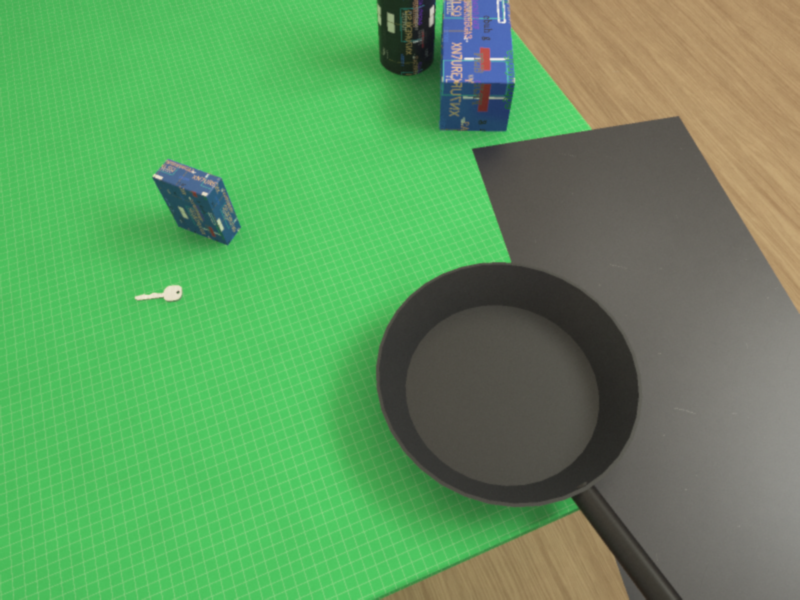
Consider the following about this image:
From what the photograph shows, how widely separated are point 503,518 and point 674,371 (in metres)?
0.227

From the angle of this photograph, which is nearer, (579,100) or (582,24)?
(579,100)

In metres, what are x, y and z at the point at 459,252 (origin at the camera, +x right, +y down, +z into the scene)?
(0.066, -0.053, 0.678)

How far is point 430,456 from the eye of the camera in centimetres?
54.6

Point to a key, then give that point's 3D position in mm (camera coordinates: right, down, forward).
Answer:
[167,294], at (-248, -6, 652)

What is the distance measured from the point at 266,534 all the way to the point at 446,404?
0.651ft

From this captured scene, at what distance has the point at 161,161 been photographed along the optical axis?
754 mm

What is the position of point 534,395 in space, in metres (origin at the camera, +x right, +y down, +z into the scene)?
(0.129, 0.092, 0.586)

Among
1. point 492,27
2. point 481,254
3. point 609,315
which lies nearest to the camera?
point 609,315

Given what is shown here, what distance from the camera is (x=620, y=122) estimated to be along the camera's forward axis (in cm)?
161.2

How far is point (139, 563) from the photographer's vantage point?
51.9cm

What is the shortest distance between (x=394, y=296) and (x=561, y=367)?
0.186 metres

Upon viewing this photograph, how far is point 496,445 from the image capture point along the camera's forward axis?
562 millimetres

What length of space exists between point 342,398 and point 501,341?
16.9cm

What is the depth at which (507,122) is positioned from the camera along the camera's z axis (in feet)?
2.481

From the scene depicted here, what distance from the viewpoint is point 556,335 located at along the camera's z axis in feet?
2.030

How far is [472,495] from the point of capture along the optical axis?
0.500m
